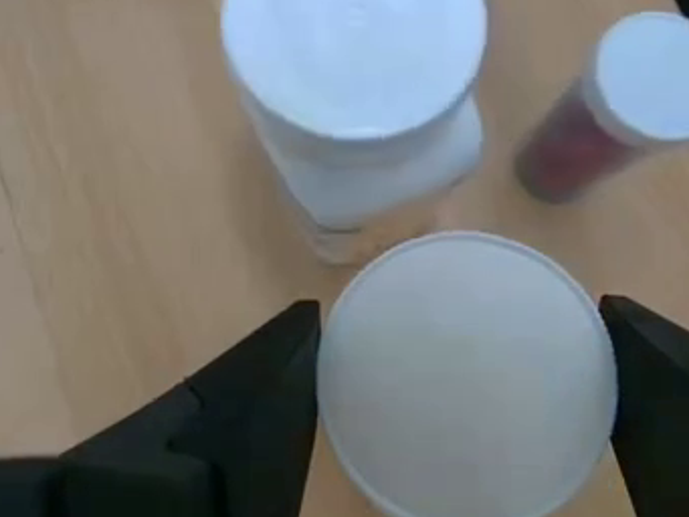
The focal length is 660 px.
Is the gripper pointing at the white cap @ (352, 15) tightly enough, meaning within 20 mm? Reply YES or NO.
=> NO
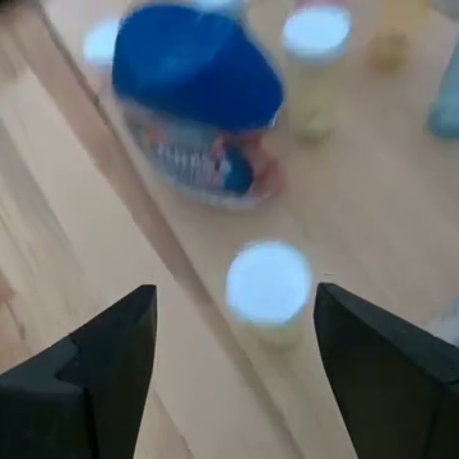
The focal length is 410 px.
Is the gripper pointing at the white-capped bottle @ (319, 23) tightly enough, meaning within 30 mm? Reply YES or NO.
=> NO
